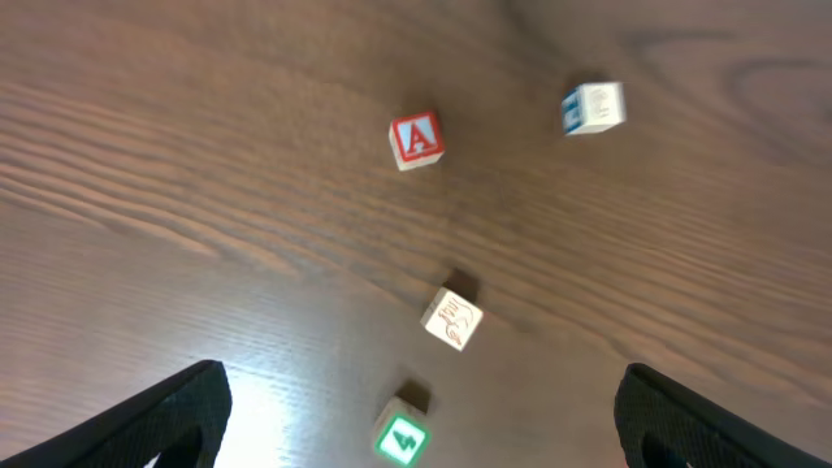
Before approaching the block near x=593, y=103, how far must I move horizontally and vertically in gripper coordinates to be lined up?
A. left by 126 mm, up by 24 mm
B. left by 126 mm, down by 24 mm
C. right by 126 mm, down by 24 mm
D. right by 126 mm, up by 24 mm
D
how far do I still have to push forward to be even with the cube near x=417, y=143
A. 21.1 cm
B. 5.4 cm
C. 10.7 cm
A
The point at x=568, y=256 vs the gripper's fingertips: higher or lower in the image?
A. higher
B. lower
A
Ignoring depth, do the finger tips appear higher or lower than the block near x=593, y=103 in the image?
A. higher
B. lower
B
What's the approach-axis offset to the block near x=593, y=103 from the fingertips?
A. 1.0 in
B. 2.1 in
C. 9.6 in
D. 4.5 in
C
